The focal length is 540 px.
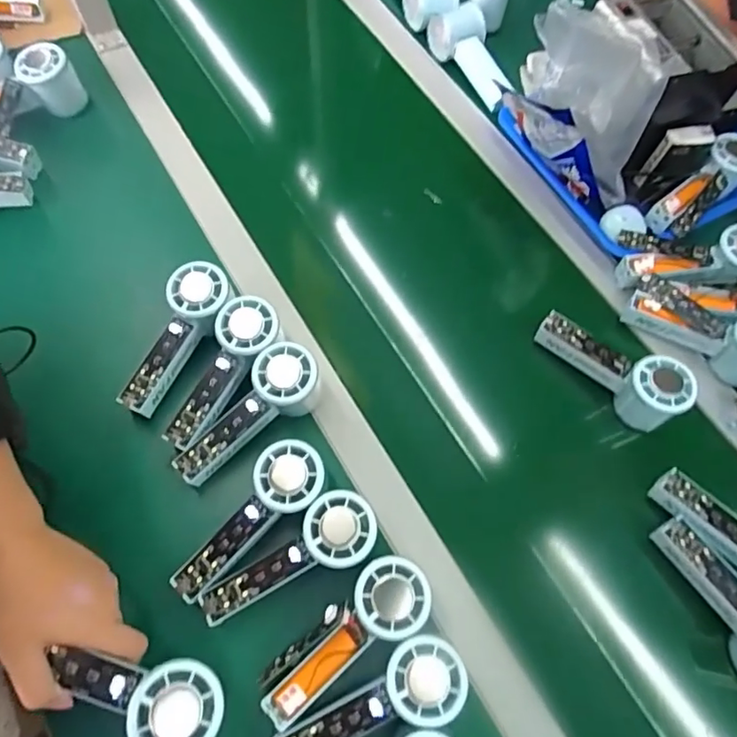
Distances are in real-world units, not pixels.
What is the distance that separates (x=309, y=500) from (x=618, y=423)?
339 mm

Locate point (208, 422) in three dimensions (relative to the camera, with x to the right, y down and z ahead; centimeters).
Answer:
(-14.4, 4.9, 48.6)

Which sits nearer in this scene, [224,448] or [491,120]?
[224,448]

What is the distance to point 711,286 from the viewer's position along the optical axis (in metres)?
0.568

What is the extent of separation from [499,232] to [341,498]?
47.0cm

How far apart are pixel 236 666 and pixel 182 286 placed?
0.345 metres

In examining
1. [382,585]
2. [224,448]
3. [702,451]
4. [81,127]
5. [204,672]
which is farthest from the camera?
[81,127]

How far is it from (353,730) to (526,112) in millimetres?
594

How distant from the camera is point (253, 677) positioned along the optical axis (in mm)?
472

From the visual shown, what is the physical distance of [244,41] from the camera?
1.633m

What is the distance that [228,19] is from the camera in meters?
1.581

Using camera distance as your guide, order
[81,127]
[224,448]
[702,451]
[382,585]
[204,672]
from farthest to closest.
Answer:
[81,127], [702,451], [224,448], [382,585], [204,672]

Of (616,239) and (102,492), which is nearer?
(102,492)

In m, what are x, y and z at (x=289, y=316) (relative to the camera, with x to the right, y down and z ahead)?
(-0.083, -0.055, 0.570)

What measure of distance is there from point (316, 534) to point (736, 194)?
0.619m

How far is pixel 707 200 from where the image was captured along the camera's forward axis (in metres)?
0.609

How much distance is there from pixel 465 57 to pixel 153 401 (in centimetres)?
59.2

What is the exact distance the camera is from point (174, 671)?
358mm

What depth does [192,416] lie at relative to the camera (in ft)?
1.587

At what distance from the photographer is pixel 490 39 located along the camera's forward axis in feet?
2.559

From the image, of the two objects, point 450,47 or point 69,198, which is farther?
point 450,47

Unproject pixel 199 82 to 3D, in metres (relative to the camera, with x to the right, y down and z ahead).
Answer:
(-0.459, -0.778, 1.474)

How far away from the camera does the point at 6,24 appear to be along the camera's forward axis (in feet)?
2.257
